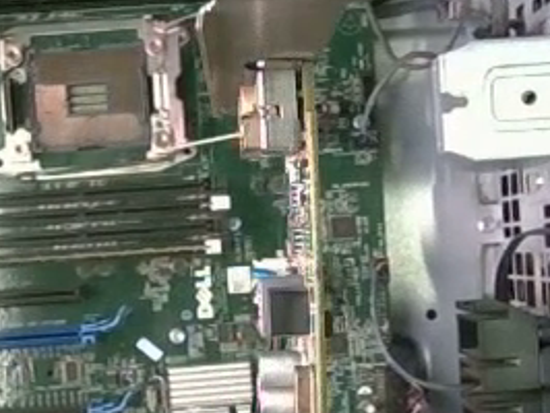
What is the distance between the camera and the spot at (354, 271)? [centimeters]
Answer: 41.5 cm
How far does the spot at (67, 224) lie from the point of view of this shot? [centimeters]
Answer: 40.3 cm
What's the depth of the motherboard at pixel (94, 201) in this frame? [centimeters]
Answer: 40.5 cm
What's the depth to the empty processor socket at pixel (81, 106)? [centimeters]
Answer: 40.7 cm
